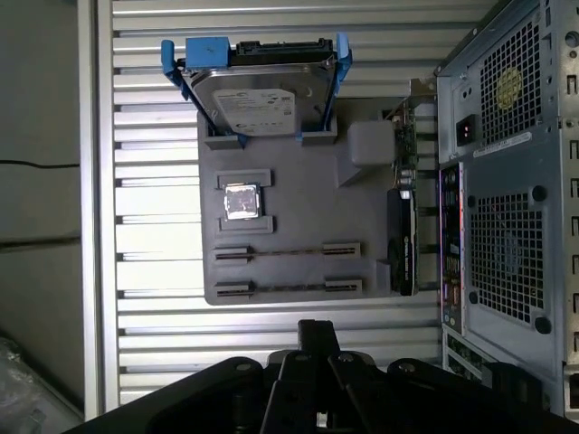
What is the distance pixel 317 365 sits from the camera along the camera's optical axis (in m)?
0.10

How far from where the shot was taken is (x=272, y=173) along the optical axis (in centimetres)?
36.6

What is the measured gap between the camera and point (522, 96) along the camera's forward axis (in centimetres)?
25.8

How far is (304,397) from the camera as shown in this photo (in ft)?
0.28

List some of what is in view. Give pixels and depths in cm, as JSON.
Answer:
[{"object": "grey fixture tray", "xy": [298, 195], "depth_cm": 36.6}, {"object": "small square chip", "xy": [242, 201], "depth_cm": 35.5}, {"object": "blue bracket", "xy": [207, 52], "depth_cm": 21.7}, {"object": "graphics card", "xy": [403, 243], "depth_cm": 29.6}]

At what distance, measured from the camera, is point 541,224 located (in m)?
0.22

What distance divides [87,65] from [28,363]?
43.20 inches

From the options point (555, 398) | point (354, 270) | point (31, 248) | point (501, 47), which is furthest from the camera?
point (31, 248)

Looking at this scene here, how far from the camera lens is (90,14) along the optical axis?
37.8 cm

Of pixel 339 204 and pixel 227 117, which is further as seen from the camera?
pixel 339 204

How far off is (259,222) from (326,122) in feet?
0.38

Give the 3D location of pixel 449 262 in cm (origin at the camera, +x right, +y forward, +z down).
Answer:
(15.6, 34.8, 4.1)

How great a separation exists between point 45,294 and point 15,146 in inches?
18.30

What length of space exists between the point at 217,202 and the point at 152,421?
294mm

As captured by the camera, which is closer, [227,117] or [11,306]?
[227,117]

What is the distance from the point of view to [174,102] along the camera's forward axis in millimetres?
376

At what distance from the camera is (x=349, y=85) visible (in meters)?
0.38

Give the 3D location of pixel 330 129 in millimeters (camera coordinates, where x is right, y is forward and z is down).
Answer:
(38, 335, -85)
